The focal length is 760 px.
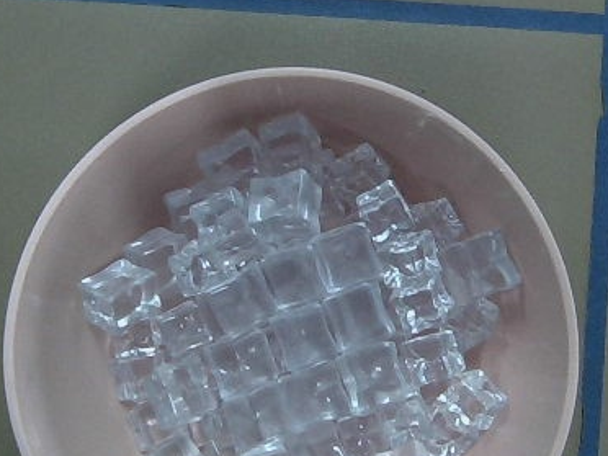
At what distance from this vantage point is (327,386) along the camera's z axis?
30.3 centimetres

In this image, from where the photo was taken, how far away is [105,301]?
31.1 cm

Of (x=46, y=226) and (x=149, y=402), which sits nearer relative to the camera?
(x=46, y=226)

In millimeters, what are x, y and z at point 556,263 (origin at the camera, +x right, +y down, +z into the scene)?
(89, 13, 265)

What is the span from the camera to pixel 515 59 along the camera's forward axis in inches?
14.42

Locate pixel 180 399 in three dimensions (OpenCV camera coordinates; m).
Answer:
(-0.052, 0.072, 0.314)

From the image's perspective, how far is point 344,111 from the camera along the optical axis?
29.6 cm

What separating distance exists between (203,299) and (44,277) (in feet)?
0.204

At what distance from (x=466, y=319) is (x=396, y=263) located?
3.7 centimetres

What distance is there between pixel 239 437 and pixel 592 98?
9.01 inches

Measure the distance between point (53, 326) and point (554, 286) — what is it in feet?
0.619

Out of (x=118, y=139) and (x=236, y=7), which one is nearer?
(x=118, y=139)

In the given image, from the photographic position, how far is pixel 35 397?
27.6 centimetres

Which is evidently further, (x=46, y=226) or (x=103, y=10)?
(x=103, y=10)

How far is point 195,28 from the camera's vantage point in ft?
1.221

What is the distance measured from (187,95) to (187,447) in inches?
5.72

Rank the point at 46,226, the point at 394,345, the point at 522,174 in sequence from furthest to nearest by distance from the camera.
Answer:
the point at 522,174, the point at 394,345, the point at 46,226

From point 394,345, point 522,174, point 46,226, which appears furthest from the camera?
point 522,174

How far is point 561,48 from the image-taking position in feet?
1.201

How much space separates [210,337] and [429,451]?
0.102 m

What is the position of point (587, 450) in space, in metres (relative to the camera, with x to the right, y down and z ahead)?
(0.135, 0.106, 0.352)

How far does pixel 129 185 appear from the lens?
303 millimetres

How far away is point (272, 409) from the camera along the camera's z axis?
30.4 cm
